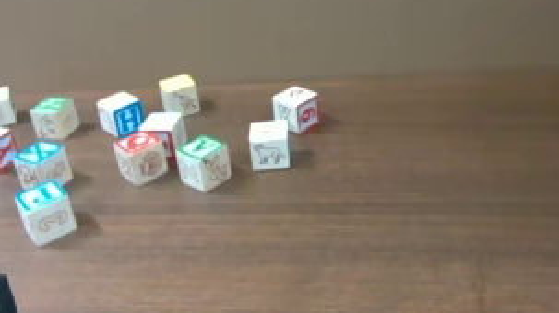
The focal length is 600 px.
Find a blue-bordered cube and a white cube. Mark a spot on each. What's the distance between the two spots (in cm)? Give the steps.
Blue-bordered cube: at (41, 161), depth ≈ 46.4 cm
White cube: at (45, 207), depth ≈ 41.0 cm
Offset across the image ≈ 3.7 cm
Depth offset = 46.4 - 41.0 = 5.4 cm
Total distance = √(offset across the image² + depth offset²) = √(3.7² + 5.4²) = 6.5 cm
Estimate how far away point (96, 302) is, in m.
0.36
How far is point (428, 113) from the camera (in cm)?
54.1
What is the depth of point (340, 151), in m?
0.49
